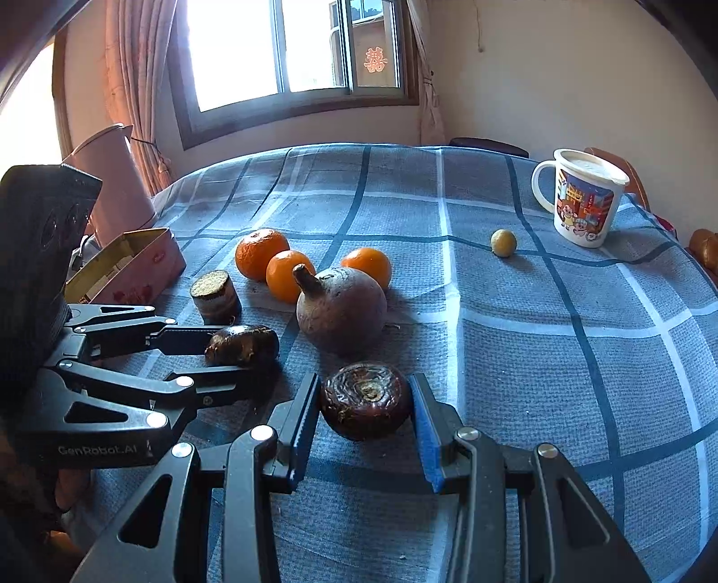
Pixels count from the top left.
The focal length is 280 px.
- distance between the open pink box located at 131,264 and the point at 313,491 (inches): 10
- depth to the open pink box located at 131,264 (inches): 7
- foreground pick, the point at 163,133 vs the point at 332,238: point at 332,238
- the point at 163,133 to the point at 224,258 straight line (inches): 43
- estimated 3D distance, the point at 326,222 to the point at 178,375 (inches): 9
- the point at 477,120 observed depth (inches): 71
